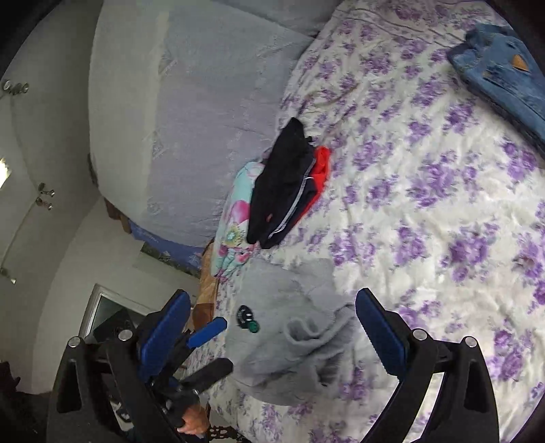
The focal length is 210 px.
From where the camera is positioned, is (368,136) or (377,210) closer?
(377,210)

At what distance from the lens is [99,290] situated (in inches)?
58.72

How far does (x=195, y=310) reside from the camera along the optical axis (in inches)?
41.88

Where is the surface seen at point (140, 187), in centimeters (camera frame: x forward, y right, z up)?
(106.4, -80.2, 27.0)

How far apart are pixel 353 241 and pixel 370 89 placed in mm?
347

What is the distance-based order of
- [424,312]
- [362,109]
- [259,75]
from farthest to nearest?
1. [259,75]
2. [362,109]
3. [424,312]

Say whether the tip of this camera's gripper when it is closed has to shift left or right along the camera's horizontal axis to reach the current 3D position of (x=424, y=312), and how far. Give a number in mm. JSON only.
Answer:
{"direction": "right", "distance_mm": 136}

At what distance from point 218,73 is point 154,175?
676mm

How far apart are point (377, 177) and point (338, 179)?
0.370 feet

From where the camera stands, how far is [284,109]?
24.25 inches

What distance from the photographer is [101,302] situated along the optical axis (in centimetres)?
151.2

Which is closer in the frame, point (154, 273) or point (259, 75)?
point (259, 75)

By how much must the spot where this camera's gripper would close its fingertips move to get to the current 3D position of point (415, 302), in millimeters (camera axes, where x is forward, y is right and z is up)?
(28, 133, -30)

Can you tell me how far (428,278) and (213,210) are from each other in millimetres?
1151

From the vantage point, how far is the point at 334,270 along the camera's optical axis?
11.78 inches

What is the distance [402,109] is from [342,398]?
0.415m

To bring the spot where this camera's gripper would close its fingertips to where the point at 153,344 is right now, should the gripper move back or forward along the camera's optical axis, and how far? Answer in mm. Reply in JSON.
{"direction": "back", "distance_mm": 65}

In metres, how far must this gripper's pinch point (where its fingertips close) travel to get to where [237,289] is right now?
0.636

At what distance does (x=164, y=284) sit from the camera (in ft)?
6.022

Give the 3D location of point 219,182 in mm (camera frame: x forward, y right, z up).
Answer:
(1005, -272, 249)

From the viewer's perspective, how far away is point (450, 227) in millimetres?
145

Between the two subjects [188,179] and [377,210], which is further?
[188,179]

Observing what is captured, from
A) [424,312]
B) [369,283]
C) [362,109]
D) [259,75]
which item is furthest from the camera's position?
[259,75]

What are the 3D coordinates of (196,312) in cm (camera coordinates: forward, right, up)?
(105.7, -43.4, -44.9)

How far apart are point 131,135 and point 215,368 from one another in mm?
1118

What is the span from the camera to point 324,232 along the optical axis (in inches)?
14.30

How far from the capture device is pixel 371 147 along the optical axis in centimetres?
30.8
